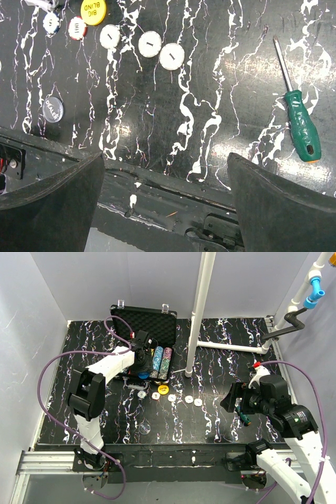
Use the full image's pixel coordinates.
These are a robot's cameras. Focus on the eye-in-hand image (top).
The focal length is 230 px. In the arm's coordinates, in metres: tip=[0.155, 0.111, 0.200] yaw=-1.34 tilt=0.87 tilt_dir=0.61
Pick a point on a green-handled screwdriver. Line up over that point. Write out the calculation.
Green-handled screwdriver: at (299, 118)
Going straight down, the gripper lands at: (220, 131)
Error right in the image ≈ 0.097 m
Error up in the image ≈ 0.020 m
Image right, in the arm's axes = (cos(yaw), sin(yaw)) = (cos(-1.34), sin(-1.34)) = (0.229, -0.973)
Image up, in the arm's axes = (-sin(yaw), cos(yaw)) = (0.973, 0.229)
Move = error right * image right + error up * image up = 0.097 * (0.229, -0.973) + 0.020 * (0.973, 0.229) = (0.042, -0.090) m
Target = tip + move = (0.155, 0.111) + (0.042, -0.090) = (0.197, 0.021) m
Distance to move = sqrt(0.042^2 + (-0.090)^2) = 0.099 m
Lined up to begin with (within 0.02 m)? 0.099 >= 0.02, so no
